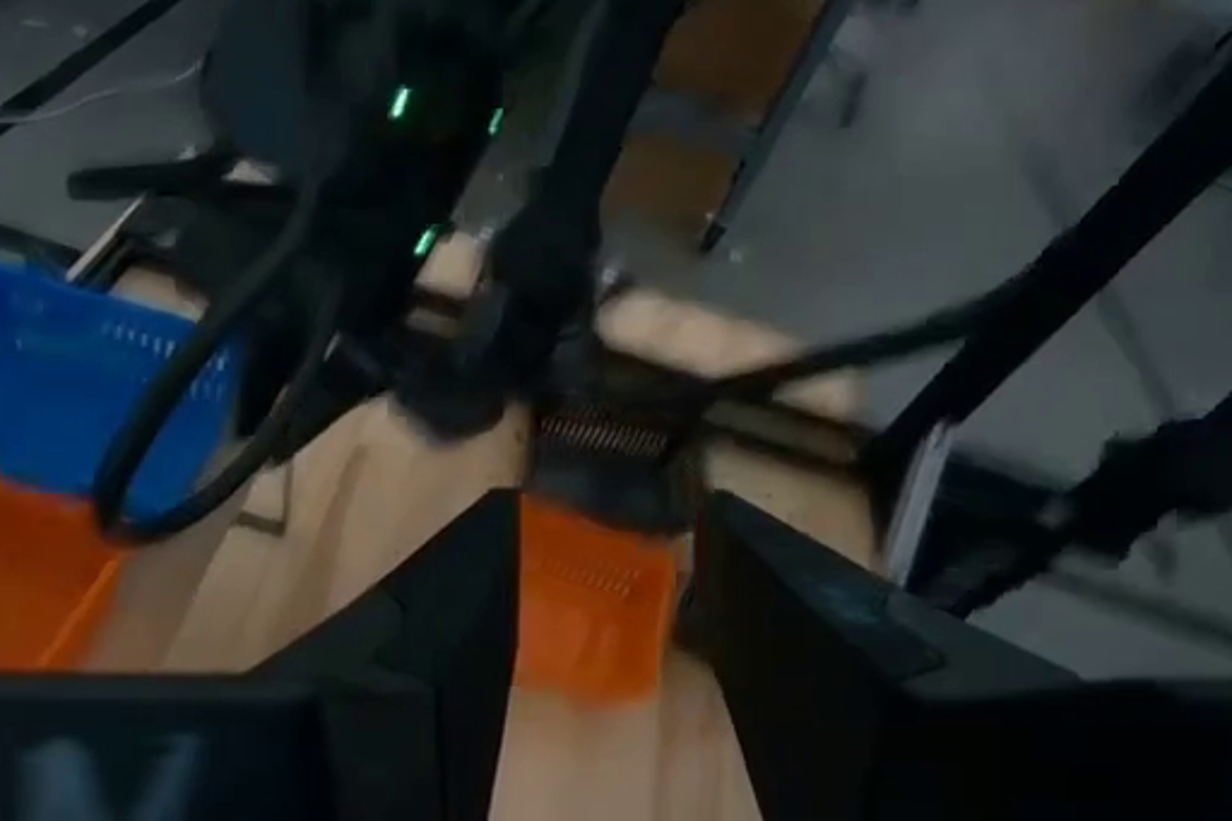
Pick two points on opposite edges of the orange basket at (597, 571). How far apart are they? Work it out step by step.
Physical size: about 12.1 cm
Edges: (587, 699), (600, 526)
Apparent size = sqrt((600 - 587)^2 + (699 - 526)^2) = 173 px
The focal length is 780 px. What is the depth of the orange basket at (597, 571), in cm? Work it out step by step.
Depth = focal length * physical size / apparent size = 780 * 12.1 / 173 = 54.6 cm
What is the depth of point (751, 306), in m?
2.403
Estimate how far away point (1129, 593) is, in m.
2.077
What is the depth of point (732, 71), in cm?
220.2
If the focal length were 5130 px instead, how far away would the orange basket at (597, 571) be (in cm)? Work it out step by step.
Depth = focal length * physical size / apparent size = 5130 * 12.1 / 173 = 358.8 cm
